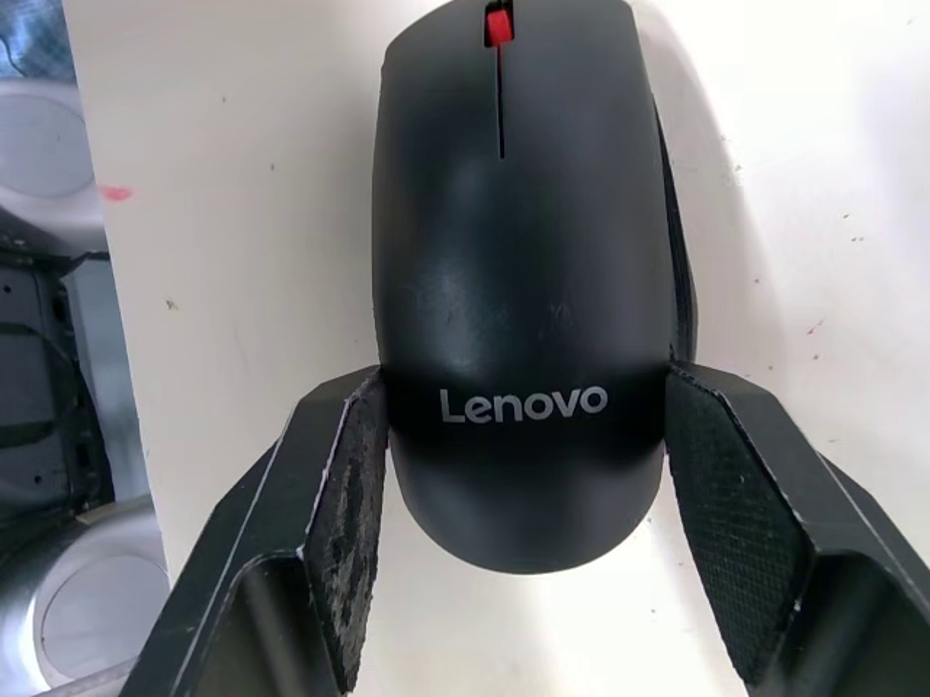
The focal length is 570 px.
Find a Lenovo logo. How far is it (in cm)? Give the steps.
Pixel: (483, 410)
Edges: (442, 406), (606, 403)
Apparent size = sqrt((606 - 442)**2 + (406 - 403)**2) = 164 px
Real size ~ 2.6 cm
Distance from the camera = focal length * real size / apparent size = 570 * 2.6 / 164 = 9.0 cm
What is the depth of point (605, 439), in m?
0.089
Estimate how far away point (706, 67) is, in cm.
13.8
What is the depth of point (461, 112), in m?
0.097
